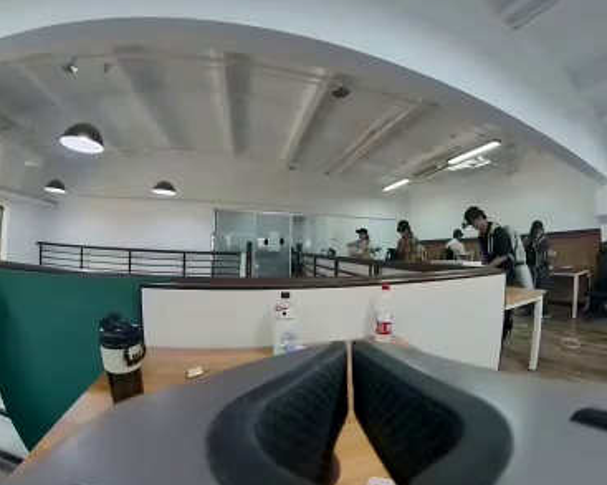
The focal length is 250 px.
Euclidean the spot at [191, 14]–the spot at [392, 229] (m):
4.7
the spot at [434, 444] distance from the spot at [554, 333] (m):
3.9
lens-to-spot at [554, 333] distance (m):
2.2
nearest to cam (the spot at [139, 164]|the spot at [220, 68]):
spot at [220, 68]
